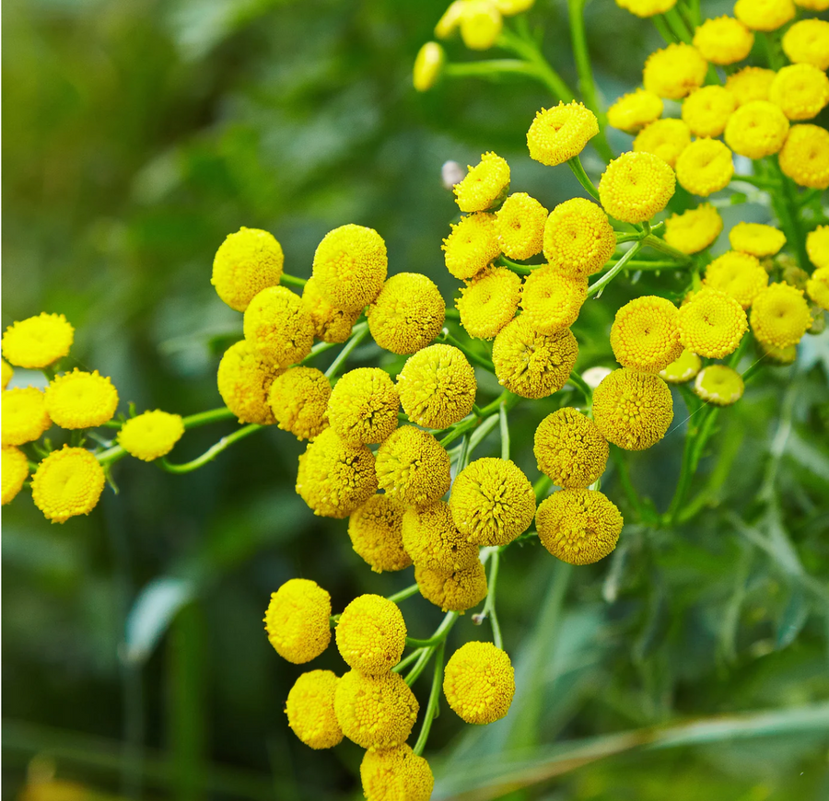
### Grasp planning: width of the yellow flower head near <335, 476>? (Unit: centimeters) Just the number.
0.9

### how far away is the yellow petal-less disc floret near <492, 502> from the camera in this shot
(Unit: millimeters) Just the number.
139

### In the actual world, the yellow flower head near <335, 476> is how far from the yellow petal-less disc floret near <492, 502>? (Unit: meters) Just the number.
0.020

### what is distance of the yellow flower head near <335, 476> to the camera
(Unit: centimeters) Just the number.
14.7

